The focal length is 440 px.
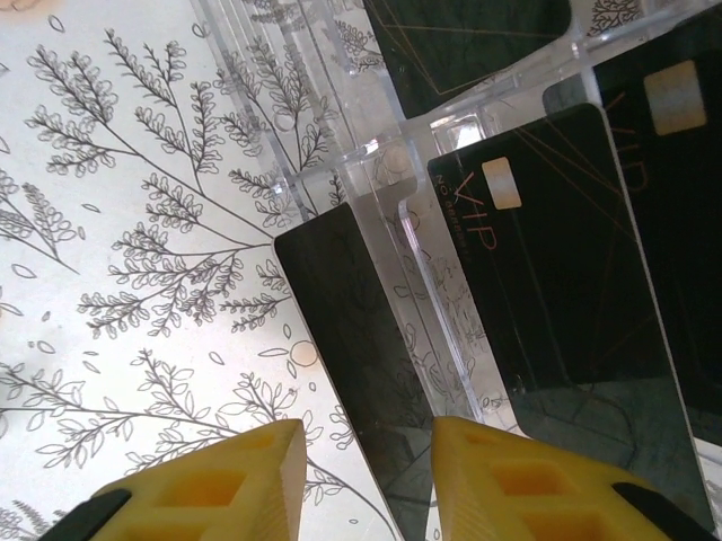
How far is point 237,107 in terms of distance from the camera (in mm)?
131

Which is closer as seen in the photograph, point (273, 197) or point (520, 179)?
point (520, 179)

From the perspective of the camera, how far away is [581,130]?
0.241 ft

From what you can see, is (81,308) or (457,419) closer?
(457,419)

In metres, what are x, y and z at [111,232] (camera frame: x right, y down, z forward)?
(-0.076, -0.011, 0.130)

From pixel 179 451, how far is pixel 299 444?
0.078 m

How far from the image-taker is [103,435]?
138mm

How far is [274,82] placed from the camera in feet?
0.431

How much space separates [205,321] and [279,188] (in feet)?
0.156

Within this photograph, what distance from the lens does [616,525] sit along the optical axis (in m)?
0.054

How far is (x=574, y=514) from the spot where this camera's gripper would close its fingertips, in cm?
4.5

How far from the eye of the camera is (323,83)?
0.133 metres

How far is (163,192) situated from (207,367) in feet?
0.185

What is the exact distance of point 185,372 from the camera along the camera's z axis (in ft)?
0.457

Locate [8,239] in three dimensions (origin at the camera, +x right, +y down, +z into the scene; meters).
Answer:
(-0.103, -0.009, 0.126)

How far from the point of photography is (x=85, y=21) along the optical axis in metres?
0.122

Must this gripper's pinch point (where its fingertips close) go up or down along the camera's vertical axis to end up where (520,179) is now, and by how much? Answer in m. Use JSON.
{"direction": "up", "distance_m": 0.054}

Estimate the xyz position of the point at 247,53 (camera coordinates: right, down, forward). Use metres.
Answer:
(-0.034, -0.064, 0.129)

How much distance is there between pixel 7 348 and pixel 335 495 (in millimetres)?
114

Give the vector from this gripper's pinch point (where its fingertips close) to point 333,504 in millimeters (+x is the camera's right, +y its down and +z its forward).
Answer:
(-12, 46, 60)

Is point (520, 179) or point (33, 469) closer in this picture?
point (520, 179)

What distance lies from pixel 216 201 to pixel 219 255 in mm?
17

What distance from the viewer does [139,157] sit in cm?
12.9

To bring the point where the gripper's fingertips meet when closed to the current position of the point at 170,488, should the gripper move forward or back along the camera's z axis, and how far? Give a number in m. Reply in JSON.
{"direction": "back", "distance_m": 0.028}
